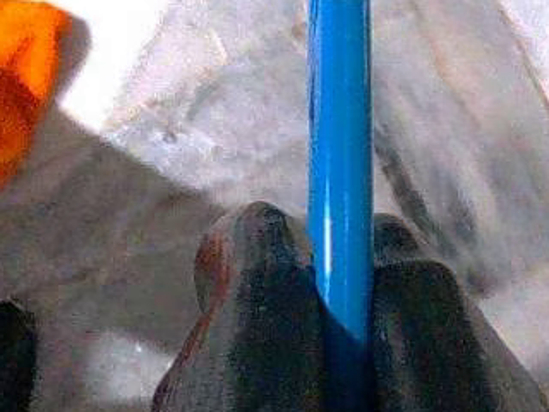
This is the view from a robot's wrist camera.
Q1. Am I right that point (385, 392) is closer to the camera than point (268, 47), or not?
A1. yes

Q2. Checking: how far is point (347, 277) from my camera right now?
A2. Around 2.9 in.

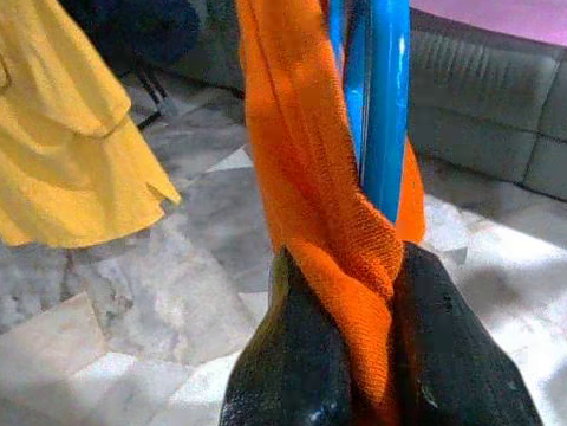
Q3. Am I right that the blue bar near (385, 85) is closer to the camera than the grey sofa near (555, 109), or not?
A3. yes

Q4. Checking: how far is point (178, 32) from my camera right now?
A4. Around 38.9 in.

